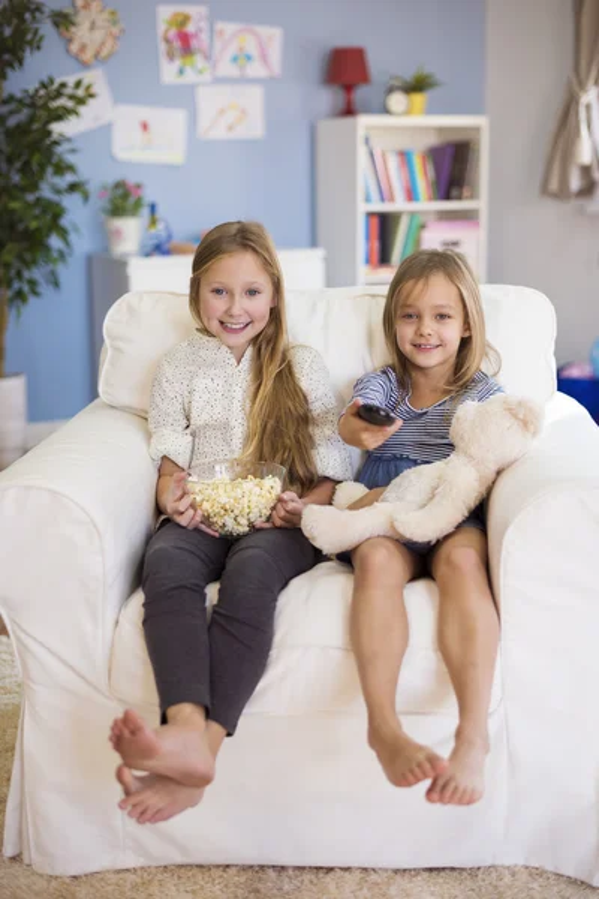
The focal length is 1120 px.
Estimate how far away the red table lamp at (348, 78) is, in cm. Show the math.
Edge pixels: (347, 47), (347, 116)
Real size: about 26.0 cm
Size in the image = 116 - 47 = 69 px
Distance from the camera = focal length * real size / size in the image = 1120 * 26.0 / 69 = 422.0 cm
